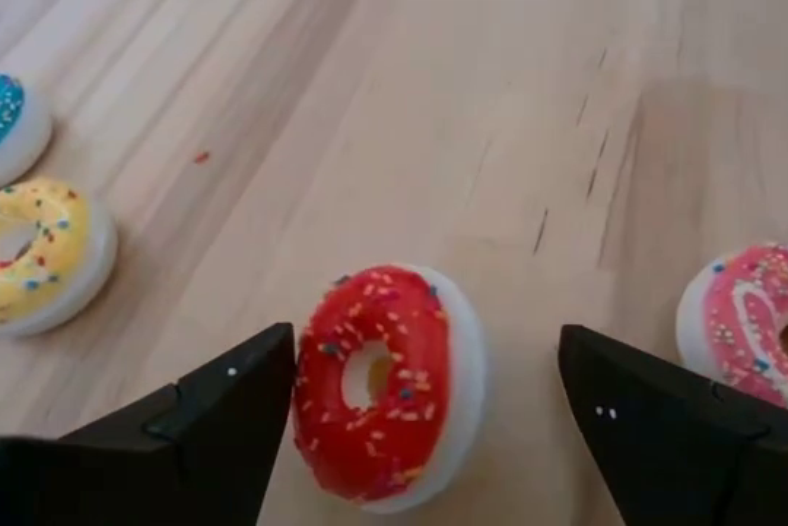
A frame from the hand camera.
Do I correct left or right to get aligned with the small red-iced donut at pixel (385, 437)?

left

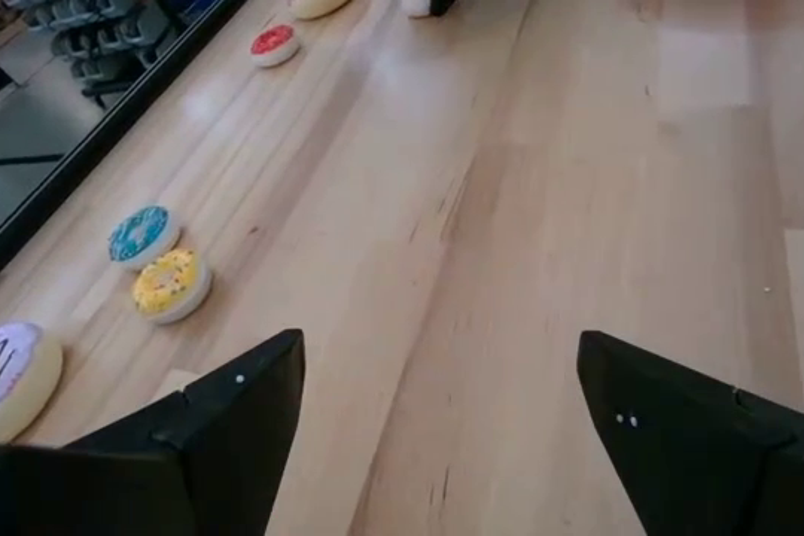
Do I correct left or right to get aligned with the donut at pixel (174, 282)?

left

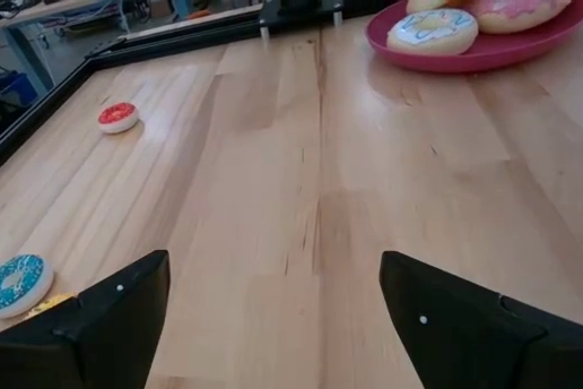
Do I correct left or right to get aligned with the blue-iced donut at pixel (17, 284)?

left

